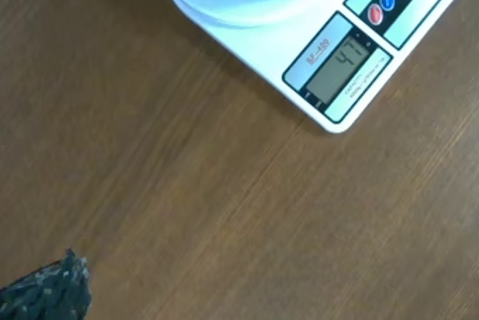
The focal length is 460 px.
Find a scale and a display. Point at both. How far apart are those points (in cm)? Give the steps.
Scale: at (327, 37), depth: about 34.2 cm
Display: at (350, 57), depth: about 34.3 cm
Offset in the image plane: about 2.2 cm
Depth offset = 34.3 - 34.2 = 0.1 cm
Distance = sqrt(offset in the image plane^2 + depth offset^2) = sqrt(2.2^2 + 0.1^2) = 2.2 cm
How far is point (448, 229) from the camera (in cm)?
34.0
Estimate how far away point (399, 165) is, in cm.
34.8
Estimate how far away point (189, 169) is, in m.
0.352
